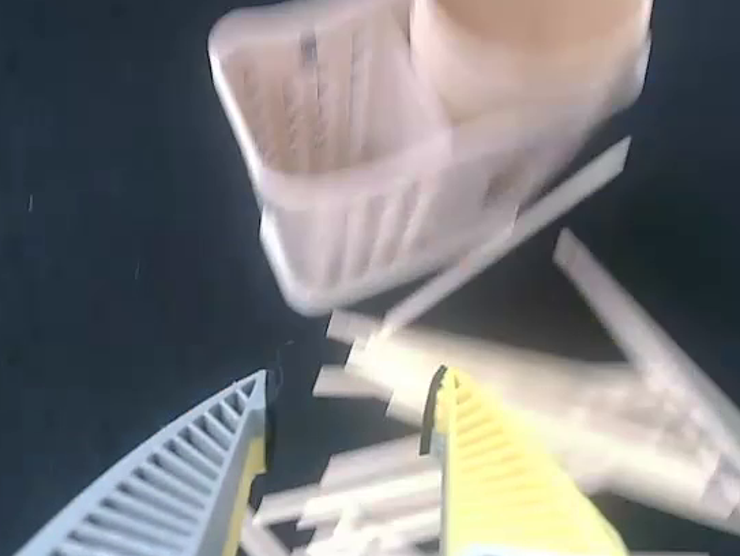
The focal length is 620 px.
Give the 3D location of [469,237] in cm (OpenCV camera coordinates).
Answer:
(5.9, -2.4, 37.3)

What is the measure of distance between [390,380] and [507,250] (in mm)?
106

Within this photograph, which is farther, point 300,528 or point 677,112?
point 677,112

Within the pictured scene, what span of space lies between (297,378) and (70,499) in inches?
5.25

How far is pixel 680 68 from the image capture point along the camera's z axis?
42.1 cm

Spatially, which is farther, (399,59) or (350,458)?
(350,458)

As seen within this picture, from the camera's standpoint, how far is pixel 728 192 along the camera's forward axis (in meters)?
0.396

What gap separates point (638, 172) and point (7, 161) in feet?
1.284

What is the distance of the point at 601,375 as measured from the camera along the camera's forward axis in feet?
1.163

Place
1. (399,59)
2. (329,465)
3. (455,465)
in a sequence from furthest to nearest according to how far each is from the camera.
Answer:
1. (329,465)
2. (399,59)
3. (455,465)

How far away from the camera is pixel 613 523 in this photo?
33.3cm

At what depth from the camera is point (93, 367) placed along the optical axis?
0.338 meters

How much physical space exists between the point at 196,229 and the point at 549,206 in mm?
214

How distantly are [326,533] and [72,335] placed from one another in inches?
6.96

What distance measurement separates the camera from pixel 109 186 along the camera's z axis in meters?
0.371

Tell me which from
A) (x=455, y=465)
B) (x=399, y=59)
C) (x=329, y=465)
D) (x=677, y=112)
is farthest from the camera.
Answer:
(x=677, y=112)

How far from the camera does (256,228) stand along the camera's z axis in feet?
1.205

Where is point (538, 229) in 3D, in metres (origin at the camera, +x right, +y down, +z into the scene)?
(0.101, -0.029, 0.379)

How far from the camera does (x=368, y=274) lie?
348 mm

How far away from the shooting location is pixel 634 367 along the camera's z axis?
0.357 meters

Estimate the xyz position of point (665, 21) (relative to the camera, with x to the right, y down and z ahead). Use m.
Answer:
(0.200, -0.174, 0.432)

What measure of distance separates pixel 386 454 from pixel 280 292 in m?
0.108
